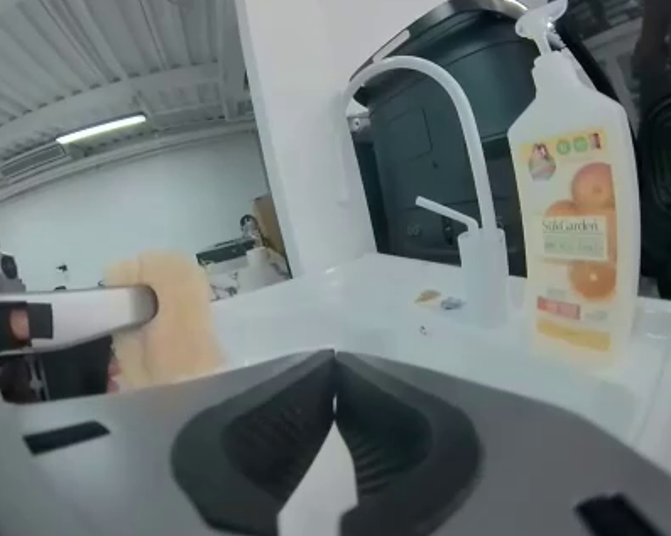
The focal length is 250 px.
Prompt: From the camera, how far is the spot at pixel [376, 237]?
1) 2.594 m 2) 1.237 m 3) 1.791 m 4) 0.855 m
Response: 4)

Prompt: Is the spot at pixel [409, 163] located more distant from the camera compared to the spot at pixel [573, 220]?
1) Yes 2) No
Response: 1)

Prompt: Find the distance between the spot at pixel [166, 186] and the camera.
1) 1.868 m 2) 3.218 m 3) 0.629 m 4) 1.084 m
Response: 2)

